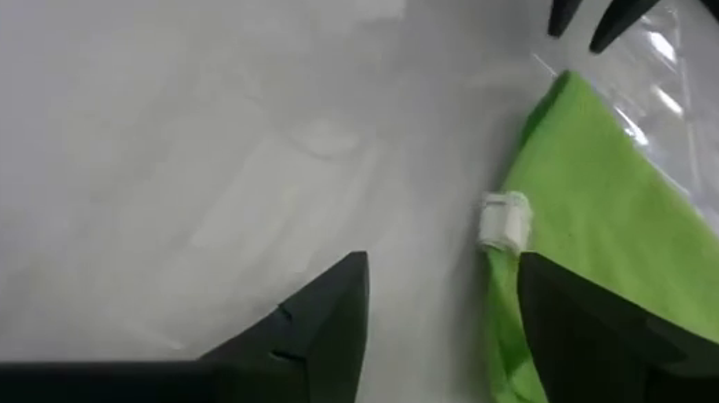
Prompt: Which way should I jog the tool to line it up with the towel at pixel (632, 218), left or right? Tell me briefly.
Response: Confirmed: right.

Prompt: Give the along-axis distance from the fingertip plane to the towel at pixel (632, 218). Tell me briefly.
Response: 0.094 m.

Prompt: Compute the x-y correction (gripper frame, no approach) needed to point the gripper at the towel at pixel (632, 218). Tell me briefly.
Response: You'd move 0.099 m right and 0.028 m down.

